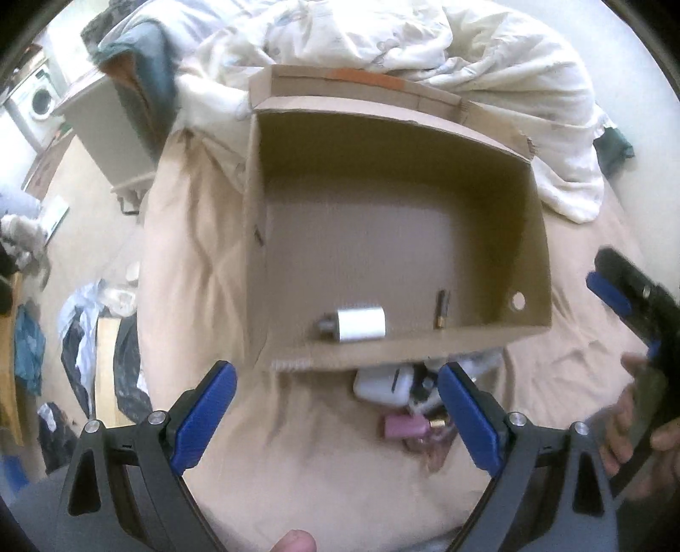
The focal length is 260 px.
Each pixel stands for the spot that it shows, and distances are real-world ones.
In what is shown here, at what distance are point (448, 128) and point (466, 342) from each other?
19.2 centimetres

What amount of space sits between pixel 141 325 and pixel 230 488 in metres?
0.204

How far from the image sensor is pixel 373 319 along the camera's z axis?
0.229 m

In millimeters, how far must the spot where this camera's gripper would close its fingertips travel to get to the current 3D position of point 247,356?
58

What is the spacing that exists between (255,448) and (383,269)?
0.741 feet

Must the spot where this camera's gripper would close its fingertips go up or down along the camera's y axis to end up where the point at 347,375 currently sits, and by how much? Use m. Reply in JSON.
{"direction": "down", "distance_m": 0.050}

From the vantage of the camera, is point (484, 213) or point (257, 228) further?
point (484, 213)

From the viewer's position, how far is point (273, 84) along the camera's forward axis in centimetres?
26.1

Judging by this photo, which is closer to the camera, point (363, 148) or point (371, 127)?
point (371, 127)

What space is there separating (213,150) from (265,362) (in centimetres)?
27.1

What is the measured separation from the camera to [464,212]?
300mm

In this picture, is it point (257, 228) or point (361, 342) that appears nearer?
point (257, 228)

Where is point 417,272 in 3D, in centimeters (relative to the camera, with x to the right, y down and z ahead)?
(9.0, -1.8, 28.1)

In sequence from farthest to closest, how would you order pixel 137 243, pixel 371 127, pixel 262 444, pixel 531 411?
pixel 137 243 → pixel 531 411 → pixel 262 444 → pixel 371 127

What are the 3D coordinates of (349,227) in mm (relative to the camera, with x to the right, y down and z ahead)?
(13, -66, 271)

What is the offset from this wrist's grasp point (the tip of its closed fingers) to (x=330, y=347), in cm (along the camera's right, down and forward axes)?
(-0.5, 1.3, 8.1)

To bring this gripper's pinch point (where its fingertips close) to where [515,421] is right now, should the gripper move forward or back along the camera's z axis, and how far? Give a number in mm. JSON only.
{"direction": "back", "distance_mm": 68}

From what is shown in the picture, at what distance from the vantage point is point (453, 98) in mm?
298

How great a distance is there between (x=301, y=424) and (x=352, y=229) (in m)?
0.204

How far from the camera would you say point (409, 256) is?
0.922 ft

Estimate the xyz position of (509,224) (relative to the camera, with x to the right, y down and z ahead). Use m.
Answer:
(0.204, -0.077, 0.255)

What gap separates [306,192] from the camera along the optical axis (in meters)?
0.265

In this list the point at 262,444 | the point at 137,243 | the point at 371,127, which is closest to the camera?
the point at 371,127

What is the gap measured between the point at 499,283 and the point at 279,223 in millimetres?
268

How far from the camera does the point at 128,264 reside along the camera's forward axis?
27.89 inches

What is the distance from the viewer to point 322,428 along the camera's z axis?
22.6 cm

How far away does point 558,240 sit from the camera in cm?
34.5
